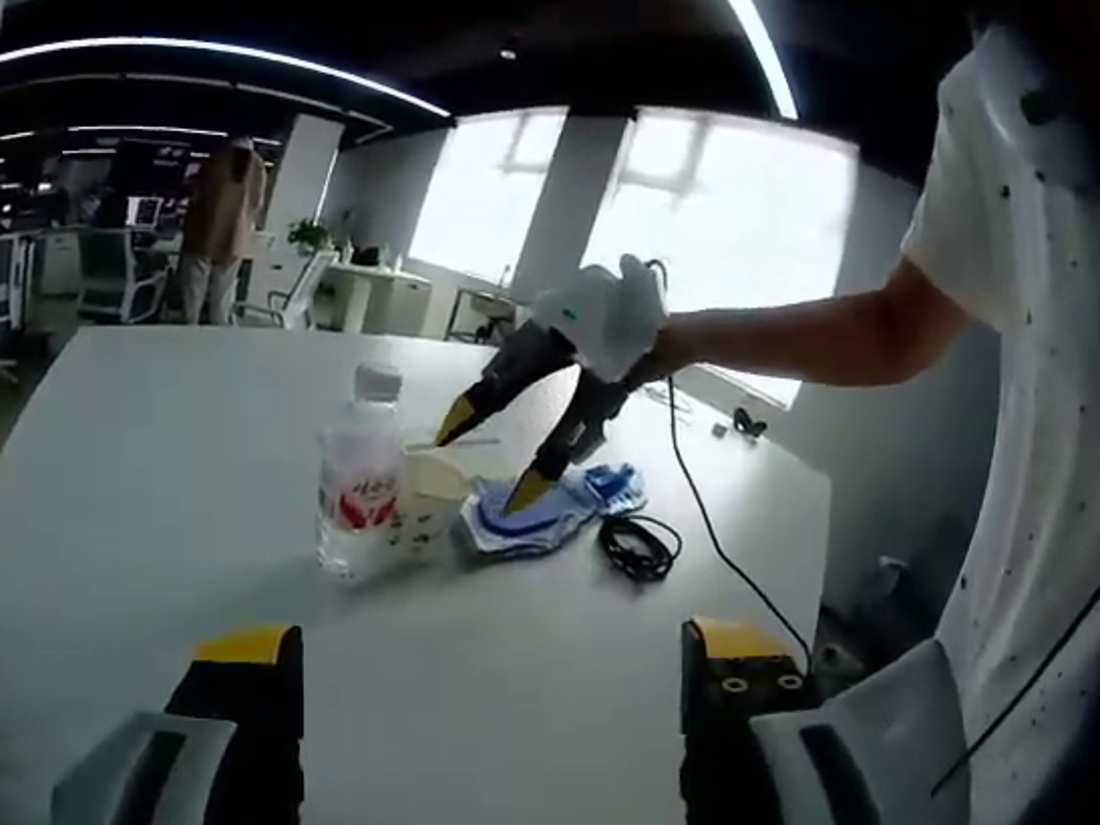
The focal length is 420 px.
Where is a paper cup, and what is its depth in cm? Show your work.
Position in the image: (433, 487)
Endpoints: (421, 551), (441, 456)
Apparent span = √((441 - 421)² + (551 - 456)²) = 97 px
Actual span ≈ 8.3 cm
Depth = focal length × actual span / apparent span = 420 × 8.3 / 97 = 35.9 cm
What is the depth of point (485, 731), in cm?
22.9
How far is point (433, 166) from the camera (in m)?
4.000
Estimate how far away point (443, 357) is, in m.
1.078
